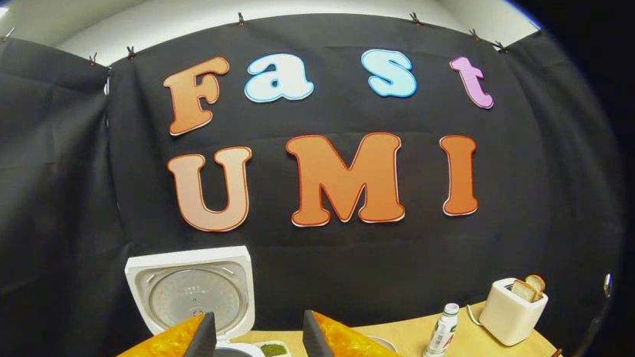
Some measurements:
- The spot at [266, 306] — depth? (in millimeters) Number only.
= 727
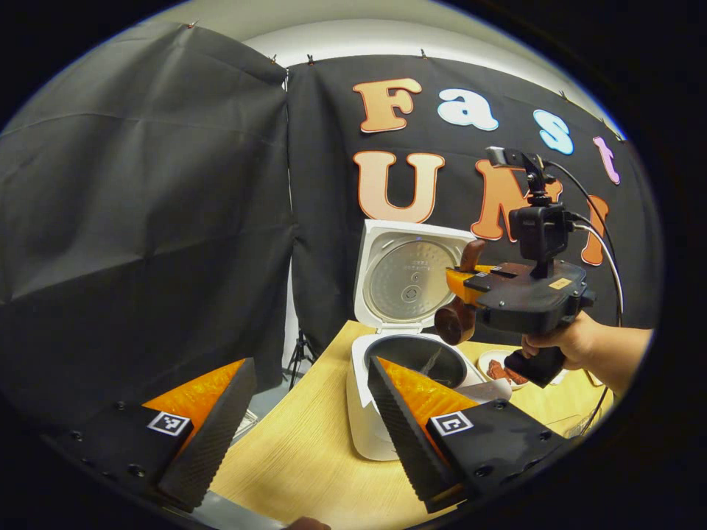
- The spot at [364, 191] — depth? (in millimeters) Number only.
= 848
